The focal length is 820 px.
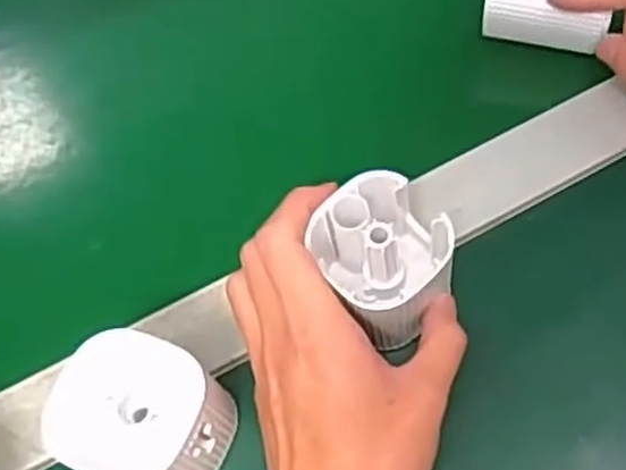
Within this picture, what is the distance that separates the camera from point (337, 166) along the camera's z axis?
54.8 centimetres

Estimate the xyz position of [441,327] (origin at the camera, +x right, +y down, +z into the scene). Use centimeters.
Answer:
(5.4, 3.8, 33.5)

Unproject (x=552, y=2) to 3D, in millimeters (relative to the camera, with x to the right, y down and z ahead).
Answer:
(119, -114, 395)

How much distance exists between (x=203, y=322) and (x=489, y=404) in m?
0.141

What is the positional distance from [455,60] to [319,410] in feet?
0.956

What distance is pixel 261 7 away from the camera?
0.530 m

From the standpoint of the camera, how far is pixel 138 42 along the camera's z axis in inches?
20.27

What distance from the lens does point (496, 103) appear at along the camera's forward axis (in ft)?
1.677

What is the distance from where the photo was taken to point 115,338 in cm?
32.8

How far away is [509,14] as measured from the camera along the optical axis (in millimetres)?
412

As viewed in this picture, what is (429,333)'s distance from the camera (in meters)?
0.334

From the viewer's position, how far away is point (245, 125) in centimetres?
53.8

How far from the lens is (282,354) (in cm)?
32.7

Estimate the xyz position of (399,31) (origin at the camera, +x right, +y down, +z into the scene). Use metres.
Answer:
(0.058, -0.131, 0.532)
